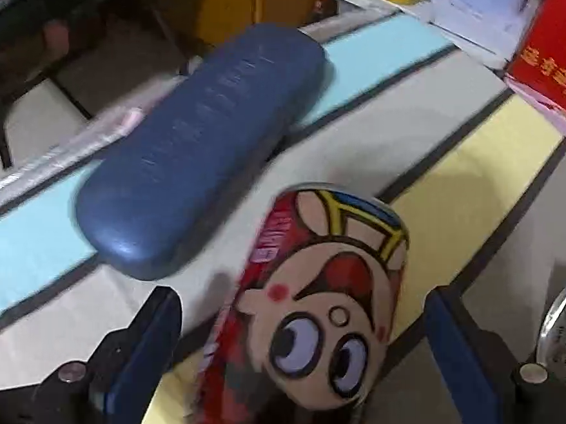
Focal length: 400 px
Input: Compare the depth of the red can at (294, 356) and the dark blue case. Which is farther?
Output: dark blue case
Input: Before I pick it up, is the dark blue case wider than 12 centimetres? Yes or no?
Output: No.
